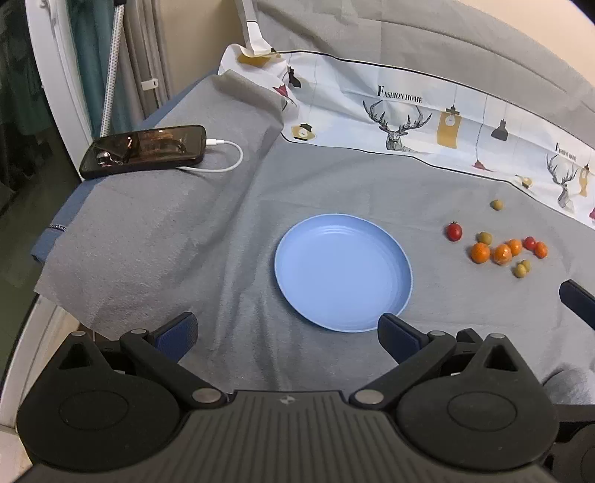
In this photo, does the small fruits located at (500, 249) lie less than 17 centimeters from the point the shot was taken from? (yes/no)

no

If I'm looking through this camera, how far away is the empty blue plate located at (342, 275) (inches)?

around 15.2 inches

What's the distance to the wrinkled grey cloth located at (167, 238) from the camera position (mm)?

around 254 millimeters

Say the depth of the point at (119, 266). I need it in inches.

around 8.4 inches

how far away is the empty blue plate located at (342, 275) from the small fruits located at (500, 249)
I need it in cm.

around 31.8 centimeters

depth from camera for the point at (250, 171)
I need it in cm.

around 41.8 centimeters

